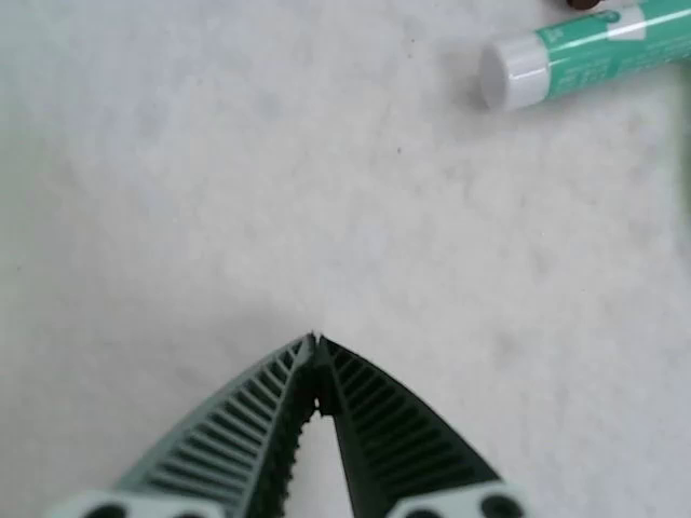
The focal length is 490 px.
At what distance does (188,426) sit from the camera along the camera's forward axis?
95 millimetres

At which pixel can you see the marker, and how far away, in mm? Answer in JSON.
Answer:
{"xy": [588, 56], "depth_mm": 134}

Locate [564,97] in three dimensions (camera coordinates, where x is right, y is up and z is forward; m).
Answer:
(0.072, 0.049, 0.155)

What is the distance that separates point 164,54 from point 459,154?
99 millimetres

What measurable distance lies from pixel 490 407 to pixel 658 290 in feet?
0.210

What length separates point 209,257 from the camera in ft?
0.503

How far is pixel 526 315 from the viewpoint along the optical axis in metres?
0.154

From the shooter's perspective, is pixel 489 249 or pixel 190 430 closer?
pixel 190 430

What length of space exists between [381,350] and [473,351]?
0.029 m

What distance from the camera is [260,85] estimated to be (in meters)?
0.156

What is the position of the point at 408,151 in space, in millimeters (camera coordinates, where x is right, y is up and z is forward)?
(23, 33, 156)

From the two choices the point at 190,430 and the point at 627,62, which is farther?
the point at 627,62

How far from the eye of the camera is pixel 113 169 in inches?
6.06

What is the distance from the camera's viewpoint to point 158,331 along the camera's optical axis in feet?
0.499

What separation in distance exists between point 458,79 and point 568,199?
0.051 meters

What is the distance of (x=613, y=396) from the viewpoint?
15.3 centimetres

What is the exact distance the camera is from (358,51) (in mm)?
157
